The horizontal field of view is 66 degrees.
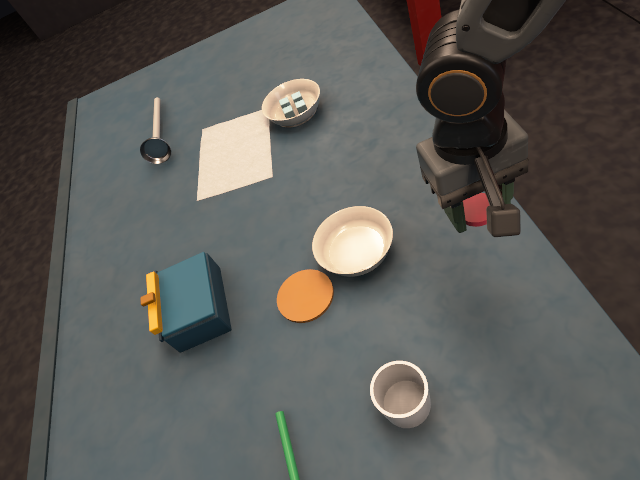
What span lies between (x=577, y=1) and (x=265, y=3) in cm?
178.1

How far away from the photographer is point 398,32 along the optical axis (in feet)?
8.085

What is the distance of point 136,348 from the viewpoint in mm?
800

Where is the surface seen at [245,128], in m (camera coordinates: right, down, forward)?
(-0.159, -0.238, 1.057)

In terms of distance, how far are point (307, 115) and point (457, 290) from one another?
0.486 meters

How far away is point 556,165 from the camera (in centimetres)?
171.1

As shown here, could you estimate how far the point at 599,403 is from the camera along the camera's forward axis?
0.554 metres

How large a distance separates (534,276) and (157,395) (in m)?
0.565

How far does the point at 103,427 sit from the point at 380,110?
2.369 feet

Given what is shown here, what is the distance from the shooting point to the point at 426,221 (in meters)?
0.771

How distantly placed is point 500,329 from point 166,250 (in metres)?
0.592

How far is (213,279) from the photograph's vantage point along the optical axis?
0.781m

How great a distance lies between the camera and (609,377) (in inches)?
22.27

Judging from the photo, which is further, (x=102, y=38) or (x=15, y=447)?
(x=102, y=38)

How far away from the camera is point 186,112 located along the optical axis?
3.827ft

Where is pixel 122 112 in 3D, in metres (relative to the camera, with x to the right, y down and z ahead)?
(-0.502, -0.324, 1.259)

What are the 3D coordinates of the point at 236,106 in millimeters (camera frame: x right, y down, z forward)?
(-188, -301, 1117)

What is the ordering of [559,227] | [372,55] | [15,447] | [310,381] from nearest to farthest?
[310,381] < [372,55] < [559,227] < [15,447]

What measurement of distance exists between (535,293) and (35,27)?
14.242 ft

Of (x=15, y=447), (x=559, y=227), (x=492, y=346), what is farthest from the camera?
(x=15, y=447)

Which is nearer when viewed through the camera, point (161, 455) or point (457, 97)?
point (457, 97)

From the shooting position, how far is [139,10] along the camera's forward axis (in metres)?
3.637

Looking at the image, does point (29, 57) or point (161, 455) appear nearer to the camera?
point (161, 455)
